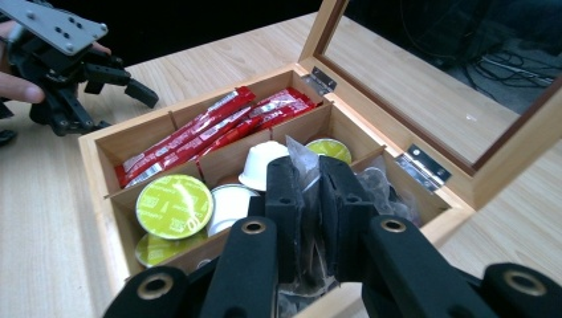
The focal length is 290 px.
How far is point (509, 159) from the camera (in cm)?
18.5
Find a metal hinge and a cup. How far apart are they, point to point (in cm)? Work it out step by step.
Metal hinge: pixel (416, 162), depth ≈ 22.9 cm
Cup: pixel (268, 150), depth ≈ 23.8 cm
Offset in the image plane ≈ 11.9 cm
Depth offset = 23.8 - 22.9 = 0.9 cm
Straight-line distance = √(offset in the image plane² + depth offset²) = √(11.9² + 0.9²) = 11.9 cm
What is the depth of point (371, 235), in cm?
7.0
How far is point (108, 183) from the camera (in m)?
0.226
